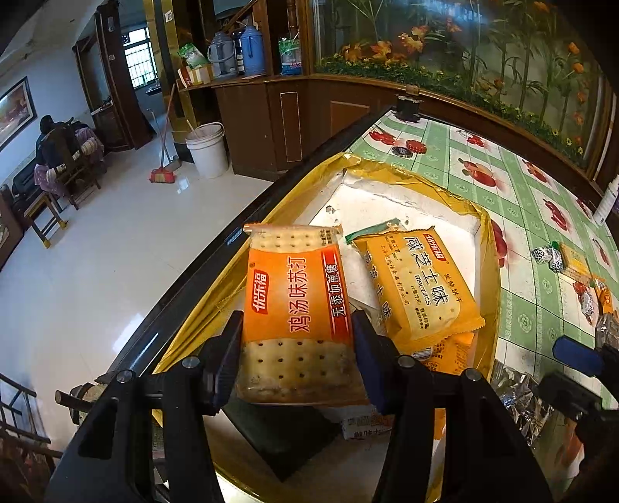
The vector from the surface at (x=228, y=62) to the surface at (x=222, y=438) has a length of 167.0 centimetres.
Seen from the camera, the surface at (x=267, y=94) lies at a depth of 111.5 centimetres.
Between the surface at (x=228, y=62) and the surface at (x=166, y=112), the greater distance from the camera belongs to the surface at (x=166, y=112).
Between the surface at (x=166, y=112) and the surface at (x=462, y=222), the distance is 224.7 centimetres.
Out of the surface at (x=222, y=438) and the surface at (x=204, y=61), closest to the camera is the surface at (x=222, y=438).
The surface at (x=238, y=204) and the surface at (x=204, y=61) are 111.3 centimetres apart.
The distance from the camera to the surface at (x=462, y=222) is 21.7 centimetres.
